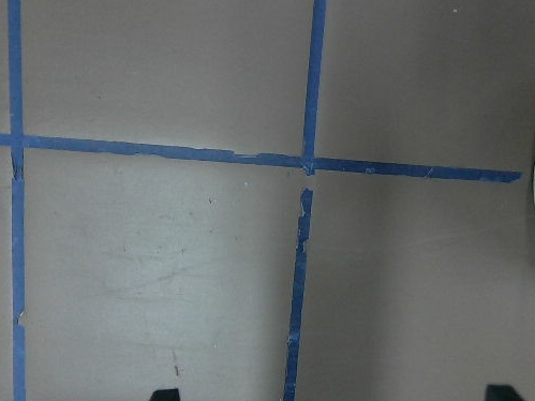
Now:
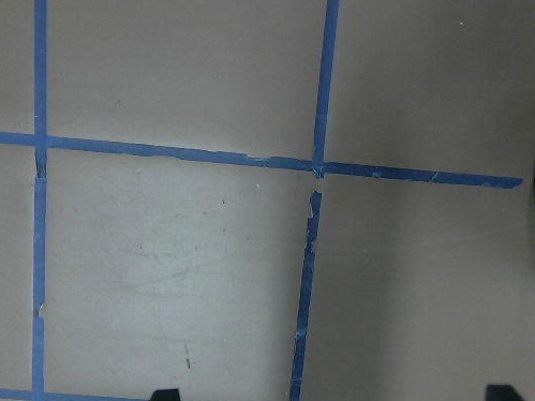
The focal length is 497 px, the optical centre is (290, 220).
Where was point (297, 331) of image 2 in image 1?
[290, 335]
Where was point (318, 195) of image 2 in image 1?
[310, 193]
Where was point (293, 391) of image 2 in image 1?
[286, 398]
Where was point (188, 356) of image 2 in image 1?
[176, 363]
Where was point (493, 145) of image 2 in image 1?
[490, 137]
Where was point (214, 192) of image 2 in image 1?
[201, 191]
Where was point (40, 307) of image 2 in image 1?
[20, 314]
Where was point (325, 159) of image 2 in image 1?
[315, 155]
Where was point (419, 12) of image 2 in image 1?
[411, 0]
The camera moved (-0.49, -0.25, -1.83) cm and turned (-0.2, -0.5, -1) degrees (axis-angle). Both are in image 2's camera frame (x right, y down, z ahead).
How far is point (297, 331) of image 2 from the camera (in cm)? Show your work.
In image 1: (290, 335)
Lens distortion: small
Without the rotation = (290, 335) rotated by (0.2, 0.5, 1) degrees = (292, 333)
Shift in x = 292 − 297 = -5 px, too small to triangulate
Depth by eye ≈ 46.1 cm
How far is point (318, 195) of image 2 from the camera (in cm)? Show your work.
In image 1: (310, 193)
Lens distortion: small
Without the rotation = (310, 193) rotated by (0.2, 0.5, 1) degrees = (315, 192)
Shift in x = 315 − 318 = -3 px, too small to triangulate
Depth by eye ≈ 43.9 cm
